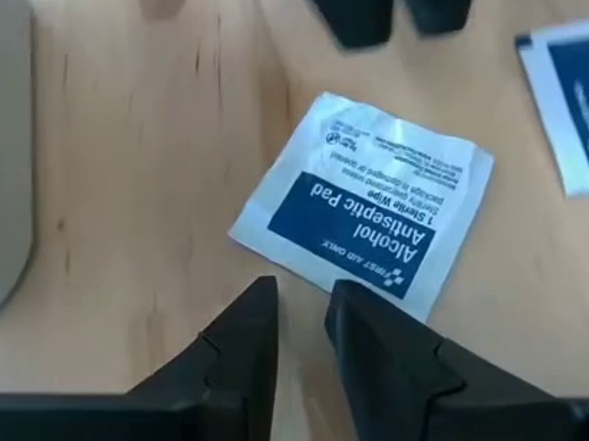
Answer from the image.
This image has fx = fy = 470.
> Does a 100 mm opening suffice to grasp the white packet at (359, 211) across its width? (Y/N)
Y.
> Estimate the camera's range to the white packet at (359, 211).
Roughly 0.113 m.
